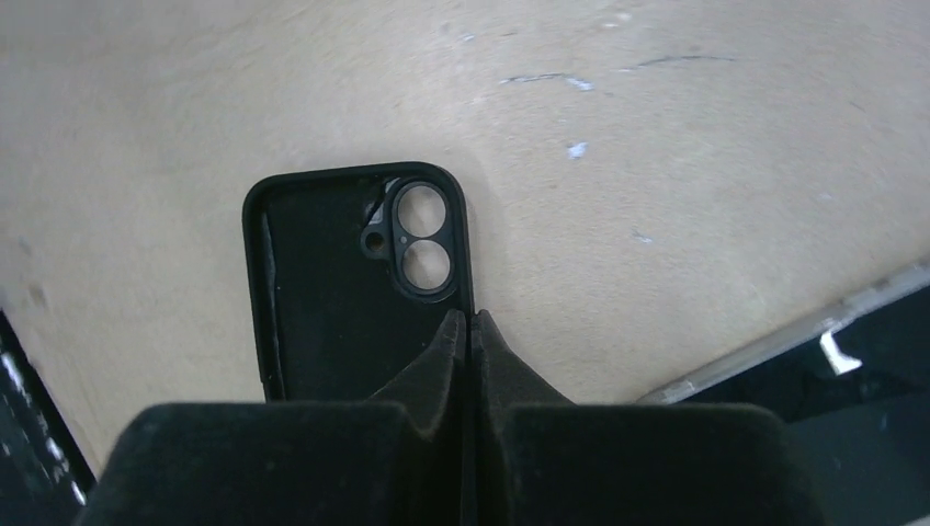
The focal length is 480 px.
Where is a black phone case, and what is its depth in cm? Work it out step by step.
Location: (347, 320)
Edge pixels: (251, 293), (470, 272)
Span in the image = sqrt((470 - 251)^2 + (293 - 272)^2) = 220 px
Real span: about 8.1 cm
Depth = focal length * real span / span in the image = 480 * 8.1 / 220 = 17.7 cm
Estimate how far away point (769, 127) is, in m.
0.152
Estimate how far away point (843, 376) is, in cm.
14.9
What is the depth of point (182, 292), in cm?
18.1
